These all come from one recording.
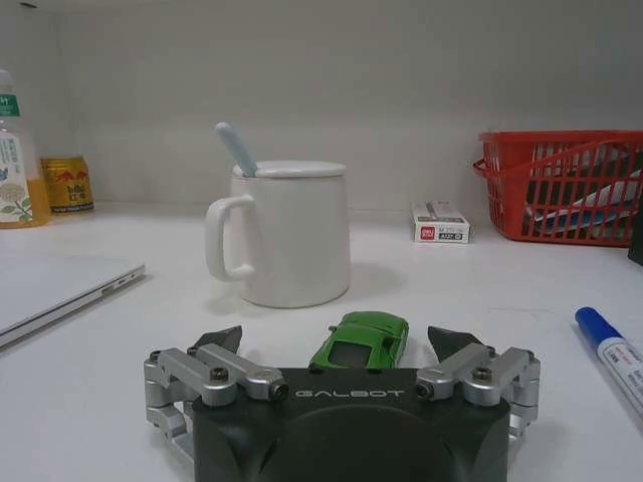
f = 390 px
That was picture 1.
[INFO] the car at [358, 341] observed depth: 19 cm
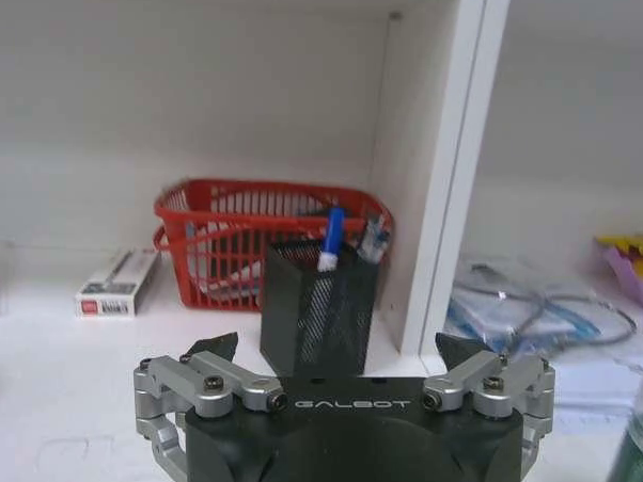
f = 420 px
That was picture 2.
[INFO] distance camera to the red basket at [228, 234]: 40 cm
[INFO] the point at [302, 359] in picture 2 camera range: 33 cm
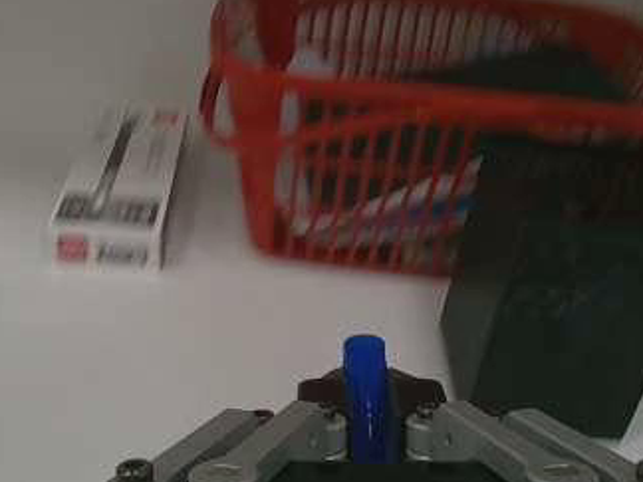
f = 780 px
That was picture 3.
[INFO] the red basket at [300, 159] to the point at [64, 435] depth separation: 6 cm
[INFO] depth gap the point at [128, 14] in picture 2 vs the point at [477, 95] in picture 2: 16 cm
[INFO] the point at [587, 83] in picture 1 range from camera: 50 cm
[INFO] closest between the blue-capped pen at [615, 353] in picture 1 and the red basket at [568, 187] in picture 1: The blue-capped pen
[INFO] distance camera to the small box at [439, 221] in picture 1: 43 cm
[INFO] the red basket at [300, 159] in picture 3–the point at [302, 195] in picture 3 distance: 2 cm
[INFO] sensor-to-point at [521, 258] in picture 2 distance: 65 cm
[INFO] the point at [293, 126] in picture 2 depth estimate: 55 cm
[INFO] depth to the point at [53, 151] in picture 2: 54 cm
